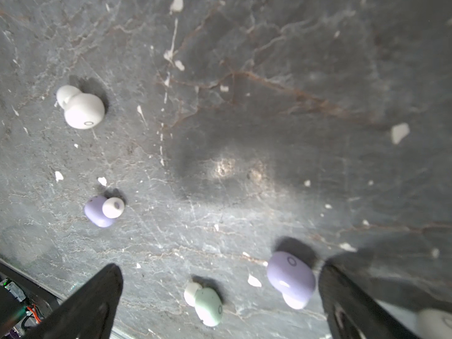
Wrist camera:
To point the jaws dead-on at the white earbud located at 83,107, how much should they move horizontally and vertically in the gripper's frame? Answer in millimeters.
It's 66mm to the left and 62mm up.
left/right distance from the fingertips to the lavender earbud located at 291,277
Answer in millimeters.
Estimate: 32mm to the right.
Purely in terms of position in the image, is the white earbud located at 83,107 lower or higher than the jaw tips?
In the image, the white earbud located at 83,107 appears higher than the jaw tips.
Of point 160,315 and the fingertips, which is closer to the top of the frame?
The fingertips are nearer the top of the frame than point 160,315.
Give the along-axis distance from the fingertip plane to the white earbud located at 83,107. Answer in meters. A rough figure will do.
0.04m.
